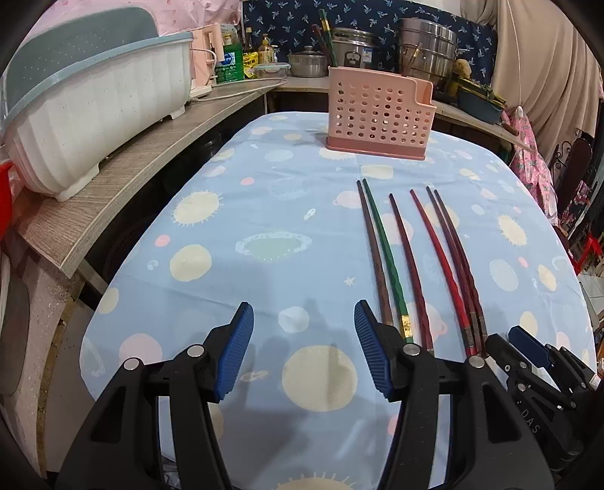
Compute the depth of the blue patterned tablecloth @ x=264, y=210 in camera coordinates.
26.6cm.
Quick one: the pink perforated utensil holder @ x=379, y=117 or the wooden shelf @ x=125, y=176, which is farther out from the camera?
The pink perforated utensil holder.
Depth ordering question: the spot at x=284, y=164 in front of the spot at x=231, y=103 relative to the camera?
Yes.
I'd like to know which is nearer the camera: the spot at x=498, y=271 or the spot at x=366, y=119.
The spot at x=498, y=271.
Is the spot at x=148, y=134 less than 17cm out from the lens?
No.
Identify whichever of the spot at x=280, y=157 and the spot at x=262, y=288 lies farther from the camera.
The spot at x=280, y=157.
